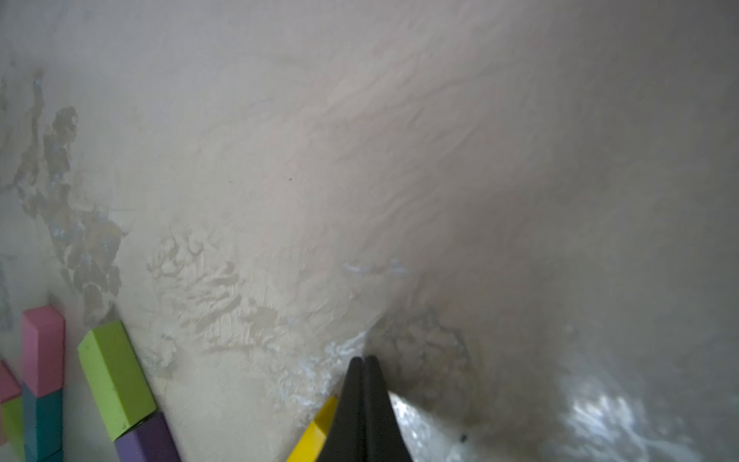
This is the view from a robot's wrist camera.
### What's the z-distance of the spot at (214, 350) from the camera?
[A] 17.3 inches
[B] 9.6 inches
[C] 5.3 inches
C

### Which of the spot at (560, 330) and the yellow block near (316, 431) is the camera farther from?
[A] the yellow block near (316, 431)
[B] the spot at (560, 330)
A

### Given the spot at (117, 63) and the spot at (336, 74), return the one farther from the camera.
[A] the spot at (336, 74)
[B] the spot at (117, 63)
B

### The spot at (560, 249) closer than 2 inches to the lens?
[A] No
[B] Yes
A

